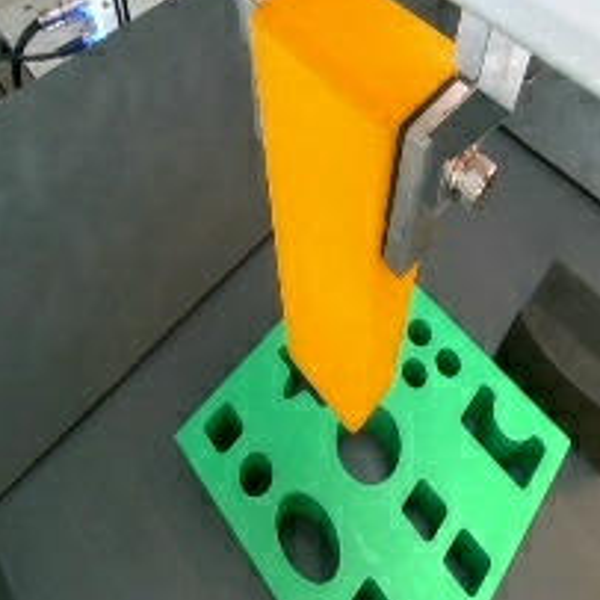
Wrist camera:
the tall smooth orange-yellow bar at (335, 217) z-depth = 14.8 centimeters.
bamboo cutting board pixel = Not in frame.
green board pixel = (415, 498)
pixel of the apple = No apple in view.
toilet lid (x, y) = Not in frame.
